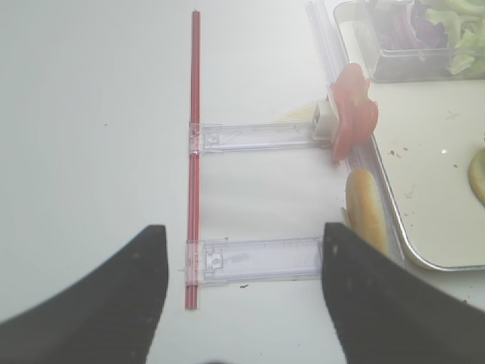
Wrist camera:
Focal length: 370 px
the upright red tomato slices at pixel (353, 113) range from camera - 369 millimetres
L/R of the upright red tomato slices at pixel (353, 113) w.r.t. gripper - right
